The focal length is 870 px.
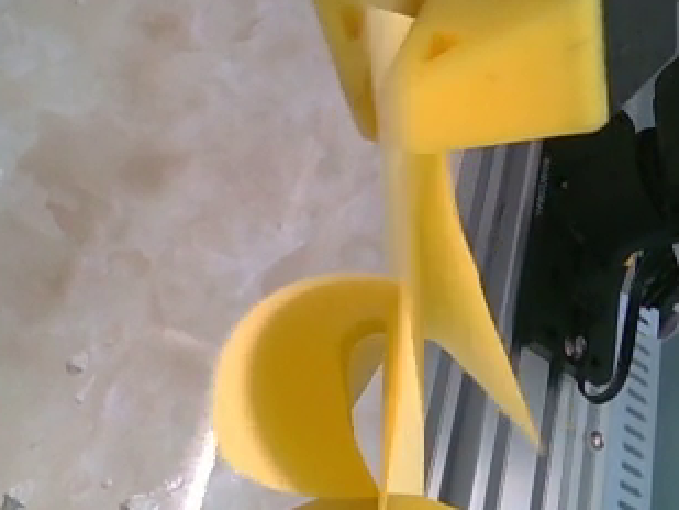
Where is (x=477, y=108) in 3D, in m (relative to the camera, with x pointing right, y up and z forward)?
(0.021, 0.022, 0.129)

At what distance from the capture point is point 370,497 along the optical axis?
0.297 ft

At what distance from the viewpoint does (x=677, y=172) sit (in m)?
0.41

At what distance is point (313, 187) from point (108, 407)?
0.463ft

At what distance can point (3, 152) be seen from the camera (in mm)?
321

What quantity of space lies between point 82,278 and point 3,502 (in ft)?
0.27

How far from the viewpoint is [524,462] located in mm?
429

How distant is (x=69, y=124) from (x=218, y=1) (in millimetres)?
104

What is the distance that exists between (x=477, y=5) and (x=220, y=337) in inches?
9.83

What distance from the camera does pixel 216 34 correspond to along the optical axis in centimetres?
39.6

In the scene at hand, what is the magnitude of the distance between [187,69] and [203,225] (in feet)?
0.24

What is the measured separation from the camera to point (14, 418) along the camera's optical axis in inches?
11.70

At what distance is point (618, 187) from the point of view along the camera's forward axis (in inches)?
17.68

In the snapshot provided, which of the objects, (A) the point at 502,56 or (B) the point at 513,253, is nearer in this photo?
(A) the point at 502,56

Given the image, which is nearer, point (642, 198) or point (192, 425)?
point (192, 425)

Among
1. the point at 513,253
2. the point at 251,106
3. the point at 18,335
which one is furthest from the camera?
the point at 513,253

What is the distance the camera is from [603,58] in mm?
124

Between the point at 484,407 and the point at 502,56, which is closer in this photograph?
the point at 502,56

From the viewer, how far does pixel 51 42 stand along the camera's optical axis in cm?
34.5

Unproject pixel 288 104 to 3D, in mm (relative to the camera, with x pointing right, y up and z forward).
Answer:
(-24, 71, 409)

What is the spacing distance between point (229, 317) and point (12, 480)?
4.08 inches

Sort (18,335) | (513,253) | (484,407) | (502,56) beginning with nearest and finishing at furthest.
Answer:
(502,56) → (18,335) → (484,407) → (513,253)

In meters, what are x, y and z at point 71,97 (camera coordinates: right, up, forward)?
(-0.106, 0.062, 0.344)
